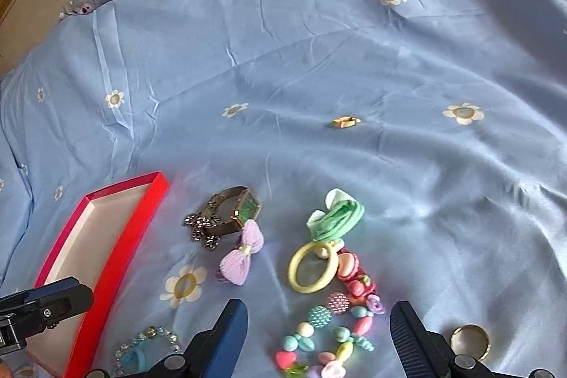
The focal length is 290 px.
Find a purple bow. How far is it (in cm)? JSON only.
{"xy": [235, 264], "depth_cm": 20.3}
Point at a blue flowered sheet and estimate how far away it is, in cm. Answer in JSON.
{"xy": [513, 162], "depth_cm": 19.7}
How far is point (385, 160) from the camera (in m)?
0.242
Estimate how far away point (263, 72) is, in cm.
43.8
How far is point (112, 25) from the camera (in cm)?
41.1
